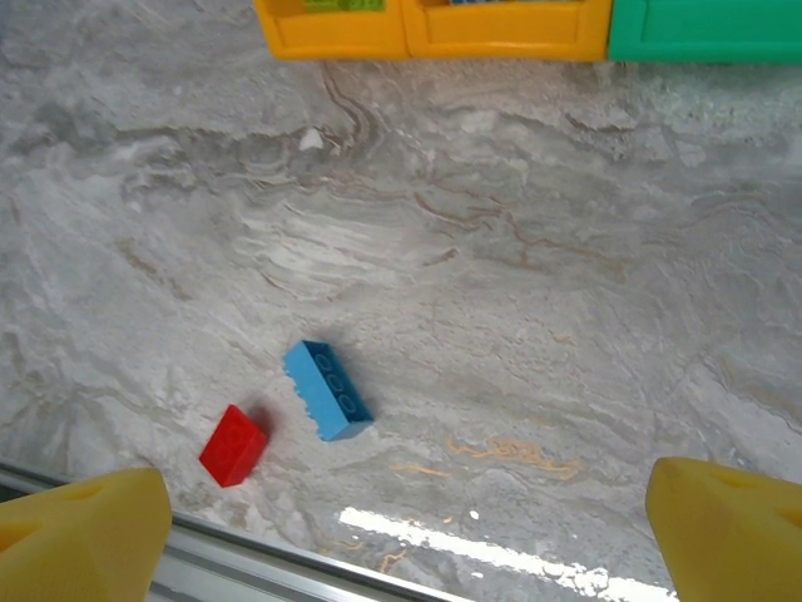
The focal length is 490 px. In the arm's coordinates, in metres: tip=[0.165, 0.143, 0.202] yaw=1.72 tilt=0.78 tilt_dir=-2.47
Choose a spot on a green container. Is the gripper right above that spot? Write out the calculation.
Green container: at (653, 30)
Going straight down, the gripper lands at: (566, 431)
Offset right in the picture ≈ 0.064 m
Offset up in the picture ≈ 0.192 m
Picture right, in the arm's axes = (cos(yaw), sin(yaw)) = (cos(1.72), sin(1.72)) = (-0.149, 0.989)
Picture up, in the arm's axes = (-sin(yaw), cos(yaw)) = (-0.989, -0.149)
Move = offset right × picture right + offset up × picture up = 0.064 × (-0.149, 0.989) + 0.192 × (-0.989, -0.149) = (-0.199, 0.035) m
New position = tip + move = (0.165, 0.143) + (-0.199, 0.035) = (-0.034, 0.178) m
Length of the move = √((-0.199)² + 0.035²) = 0.202 m
Lined up (within 0.02 m)? 0.202 ≥ 0.02, so no
